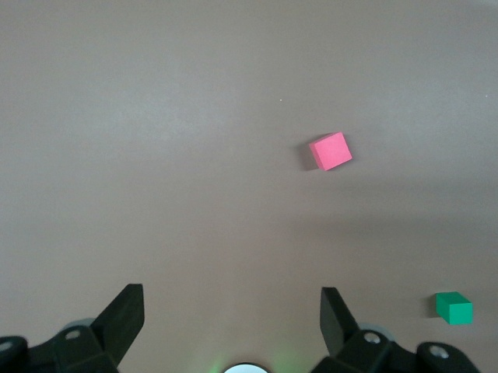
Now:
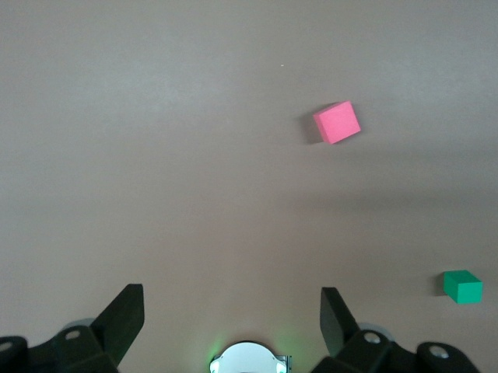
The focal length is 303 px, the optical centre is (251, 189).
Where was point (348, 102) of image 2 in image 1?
[340, 133]
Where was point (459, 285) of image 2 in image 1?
[450, 306]
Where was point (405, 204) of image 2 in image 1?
[396, 227]
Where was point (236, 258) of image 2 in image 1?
[236, 278]
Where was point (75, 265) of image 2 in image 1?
[80, 284]
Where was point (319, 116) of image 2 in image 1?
[314, 145]
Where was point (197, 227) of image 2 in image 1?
[199, 248]
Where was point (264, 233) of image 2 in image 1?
[263, 254]
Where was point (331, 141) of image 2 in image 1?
[325, 168]
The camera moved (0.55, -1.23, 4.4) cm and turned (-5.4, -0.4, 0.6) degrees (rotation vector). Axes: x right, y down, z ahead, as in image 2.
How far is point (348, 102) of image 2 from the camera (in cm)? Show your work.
Match in image 1: (340, 133)
Lens distortion: small
With the camera's turn undone = (340, 133) rotated by (5.4, 0.4, -0.6) degrees = (344, 102)
Shift in x = 344 − 348 = -4 px, too small to triangulate
Depth by eye ≈ 53.5 cm
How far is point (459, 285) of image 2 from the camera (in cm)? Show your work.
Match in image 1: (450, 306)
Lens distortion: small
With the camera's turn undone = (450, 306) rotated by (5.4, 0.4, -0.6) degrees = (448, 273)
Shift in y = 273 − 285 = -12 px
Pixels from centre = 273 − 189 = 84 px
Depth = (focal length × move down − pixels from centre × move ahead) / shift = (303 × (-1.23) − 84 × 4.4) / (-12) = (-372.69 − 369.6) / (-12) = -742.29 / (-12) = 61.9 cm
